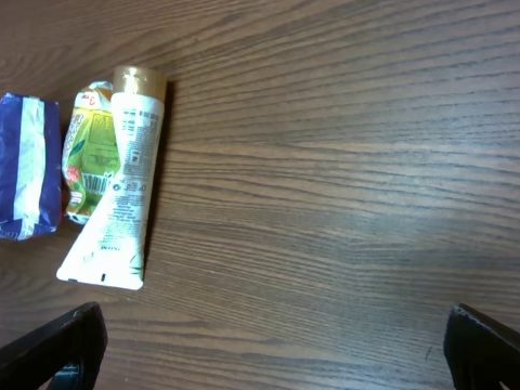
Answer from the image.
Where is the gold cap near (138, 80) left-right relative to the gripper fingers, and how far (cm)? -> left by 12.3
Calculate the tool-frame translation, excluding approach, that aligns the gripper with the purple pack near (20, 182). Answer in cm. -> left by 23.4, down by 5.3
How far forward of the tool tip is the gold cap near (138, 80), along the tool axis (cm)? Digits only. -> 25.4
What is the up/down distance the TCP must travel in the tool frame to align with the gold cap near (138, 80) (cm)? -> up by 3.3
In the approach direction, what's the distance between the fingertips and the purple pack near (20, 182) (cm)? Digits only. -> 22.1
